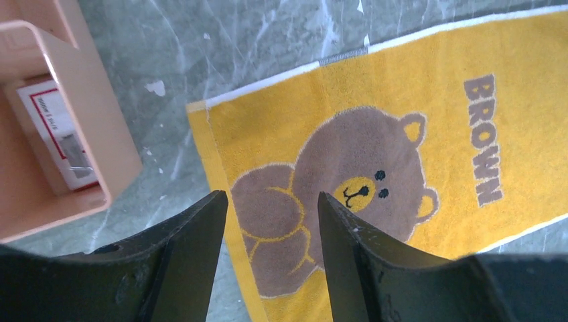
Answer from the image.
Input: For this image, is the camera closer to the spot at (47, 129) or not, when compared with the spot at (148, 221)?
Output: yes
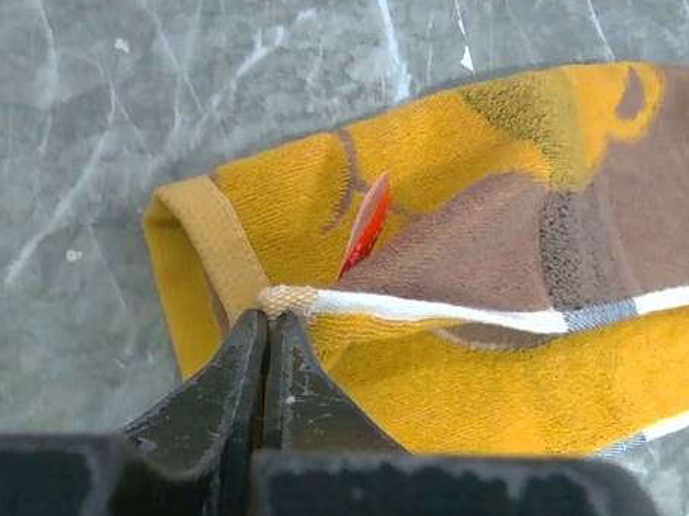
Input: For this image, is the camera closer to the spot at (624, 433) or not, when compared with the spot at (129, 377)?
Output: no
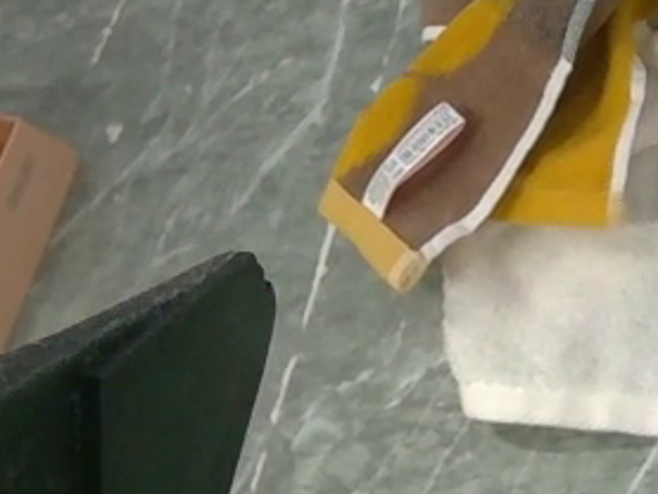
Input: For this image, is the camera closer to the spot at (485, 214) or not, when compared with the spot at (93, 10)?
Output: yes
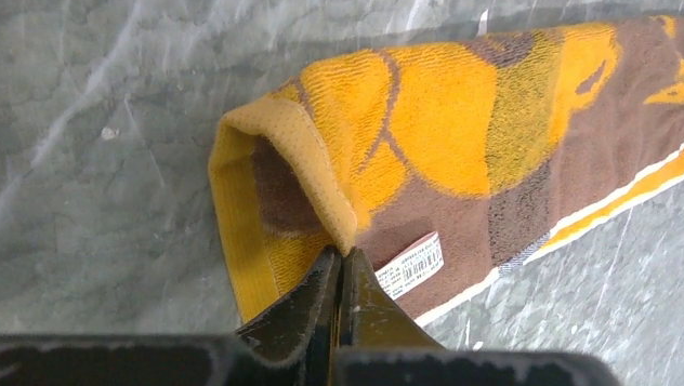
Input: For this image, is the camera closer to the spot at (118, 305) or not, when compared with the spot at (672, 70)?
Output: yes
